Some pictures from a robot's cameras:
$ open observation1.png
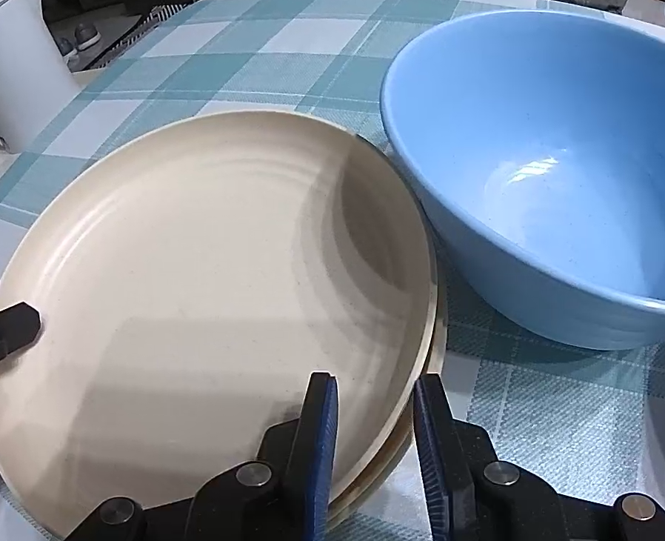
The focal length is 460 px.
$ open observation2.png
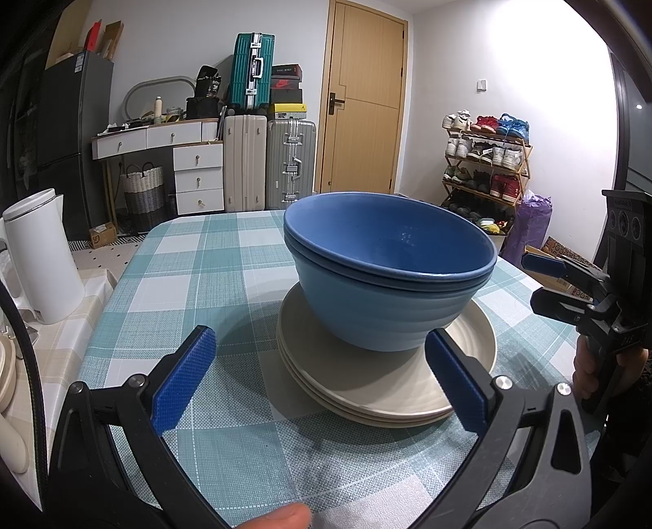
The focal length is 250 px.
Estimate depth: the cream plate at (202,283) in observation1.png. Estimated at 0.193 meters.
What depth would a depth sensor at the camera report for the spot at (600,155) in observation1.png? That's 0.215 meters.
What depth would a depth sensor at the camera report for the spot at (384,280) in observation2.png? It's about 0.133 meters away.
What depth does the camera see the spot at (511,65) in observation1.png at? Around 0.203 meters.
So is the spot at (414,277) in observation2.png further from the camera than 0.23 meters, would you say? Nope.
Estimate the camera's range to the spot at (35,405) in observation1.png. It's about 0.169 meters away.
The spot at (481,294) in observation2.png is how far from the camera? That's 0.358 meters.
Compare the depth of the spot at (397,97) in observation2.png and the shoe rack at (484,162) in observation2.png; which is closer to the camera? The shoe rack at (484,162) in observation2.png is the nearer one.
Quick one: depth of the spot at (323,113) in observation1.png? The camera is 0.313 meters from the spot at (323,113) in observation1.png.
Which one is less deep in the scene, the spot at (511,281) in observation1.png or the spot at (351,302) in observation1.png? That would be the spot at (511,281) in observation1.png.
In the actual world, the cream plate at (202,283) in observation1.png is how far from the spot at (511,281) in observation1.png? approx 0.129 meters
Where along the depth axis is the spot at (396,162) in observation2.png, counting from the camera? About 3.043 meters.
